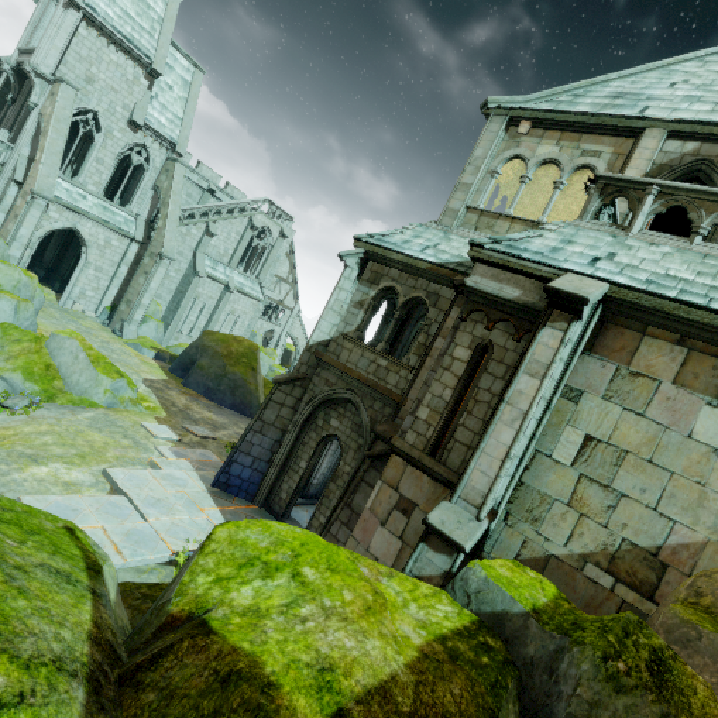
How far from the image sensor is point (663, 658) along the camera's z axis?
3.33 m

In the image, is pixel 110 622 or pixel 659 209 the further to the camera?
pixel 659 209

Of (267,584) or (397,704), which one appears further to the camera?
(267,584)

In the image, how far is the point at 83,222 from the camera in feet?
92.3

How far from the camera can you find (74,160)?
29617 millimetres

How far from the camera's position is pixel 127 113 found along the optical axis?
2815cm

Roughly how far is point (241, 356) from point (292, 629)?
24464 millimetres

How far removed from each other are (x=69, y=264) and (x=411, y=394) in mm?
31225

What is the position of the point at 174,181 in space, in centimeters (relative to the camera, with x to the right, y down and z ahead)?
(-1189, -1151, 2958)

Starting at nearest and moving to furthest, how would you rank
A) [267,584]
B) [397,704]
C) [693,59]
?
[397,704] < [267,584] < [693,59]

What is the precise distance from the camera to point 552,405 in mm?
7504

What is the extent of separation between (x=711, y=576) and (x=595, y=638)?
2.51m

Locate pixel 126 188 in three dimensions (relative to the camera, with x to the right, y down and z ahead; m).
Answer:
(-16.36, -12.06, 32.44)

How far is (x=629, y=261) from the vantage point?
25.6 feet

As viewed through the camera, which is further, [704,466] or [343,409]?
[343,409]

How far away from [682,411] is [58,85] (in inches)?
1237

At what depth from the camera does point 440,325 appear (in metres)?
11.4

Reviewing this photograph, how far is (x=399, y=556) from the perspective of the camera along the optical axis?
336 inches

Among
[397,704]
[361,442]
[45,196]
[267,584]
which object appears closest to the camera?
[397,704]

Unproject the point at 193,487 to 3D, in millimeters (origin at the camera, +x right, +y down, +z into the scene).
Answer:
(-4585, 3582, 12884)

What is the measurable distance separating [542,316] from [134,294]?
2711 centimetres

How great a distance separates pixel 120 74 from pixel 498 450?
31584 millimetres

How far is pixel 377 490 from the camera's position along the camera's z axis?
9.12 m
